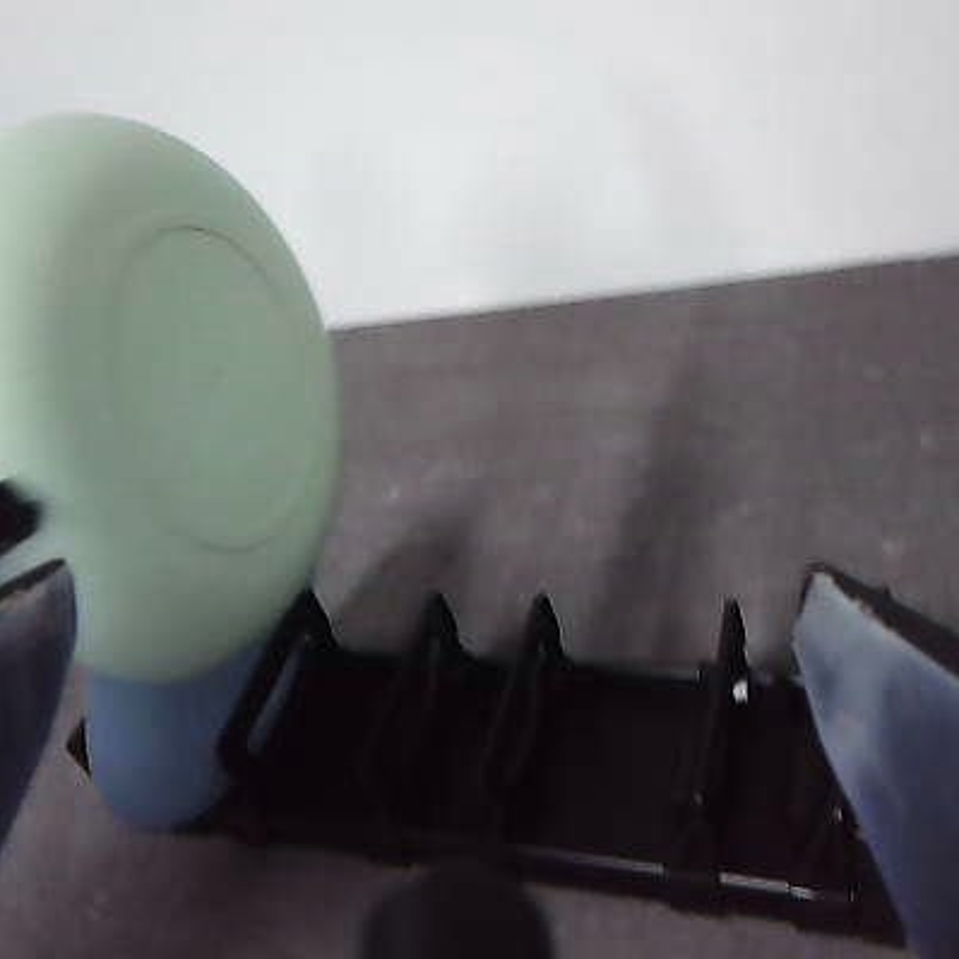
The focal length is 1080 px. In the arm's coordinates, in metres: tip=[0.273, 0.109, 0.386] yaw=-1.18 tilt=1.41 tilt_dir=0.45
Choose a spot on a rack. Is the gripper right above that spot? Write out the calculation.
Rack: pixel (614, 765)
Going straight down, the gripper lands: below the picture
Gap right in the picture ≈ -0.021 m
Gap up in the picture ≈ 0.259 m
Picture right, in the arm's axes = (cos(yaw), sin(yaw)) = (cos(-1.18), sin(-1.18)) = (0.381, -0.925)
Picture up, in the arm's axes = (-sin(yaw), cos(yaw)) = (0.925, 0.381)
Move = gap right * picture right + gap up * picture up = -0.021 * (0.381, -0.925) + 0.259 * (0.925, 0.381) = (0.232, 0.118) m
New position = tip + move = (0.273, 0.109) + (0.232, 0.118) = (0.505, 0.227) m
Length of the move = sqrt(0.232^2 + 0.118^2) = 0.260 m
Lined up (within 0.02 m)? 0.260 >= 0.02, so no
